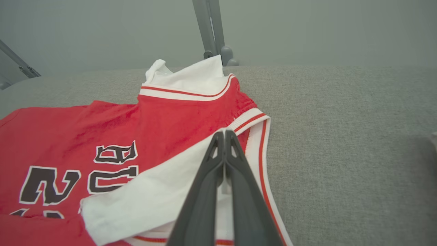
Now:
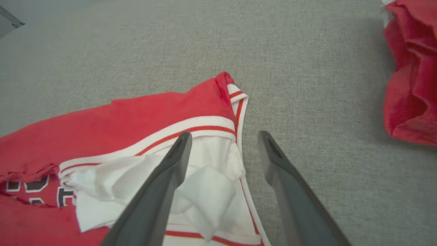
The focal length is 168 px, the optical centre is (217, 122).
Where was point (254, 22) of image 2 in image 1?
[293, 130]
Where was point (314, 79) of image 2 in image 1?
[379, 219]
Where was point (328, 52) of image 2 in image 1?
[386, 182]
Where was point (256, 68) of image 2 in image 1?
[307, 196]
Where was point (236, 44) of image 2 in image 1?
[278, 158]
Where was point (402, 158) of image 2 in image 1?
out of view
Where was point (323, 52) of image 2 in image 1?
[379, 180]
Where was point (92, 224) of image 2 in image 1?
out of view
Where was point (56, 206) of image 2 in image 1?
out of view
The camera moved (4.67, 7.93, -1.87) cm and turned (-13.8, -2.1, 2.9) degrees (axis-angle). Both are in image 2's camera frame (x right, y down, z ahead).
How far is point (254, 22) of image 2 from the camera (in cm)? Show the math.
Same point in image 1: (293, 130)
Lens distortion: small
With the camera's turn undone = (293, 130) rotated by (13.8, 2.1, -2.9) degrees = (302, 85)
Parallax in y = 85 − 22 = 63 px
Pixels from centre = 85 − 122 = -37 px
Depth = (focal length × move down − pixels from centre × move ahead) ÷ parallax = (168 × 7.93 − (-37) × (-1.87)) ÷ 63 = (1332.24 − 69.19) ÷ 63 = 1263.05 ÷ 63 = 20.0 cm
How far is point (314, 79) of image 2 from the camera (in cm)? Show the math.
Same point in image 1: (379, 219)
Lens distortion: too large to triangulate
Estimated depth ≈ 15.4 cm
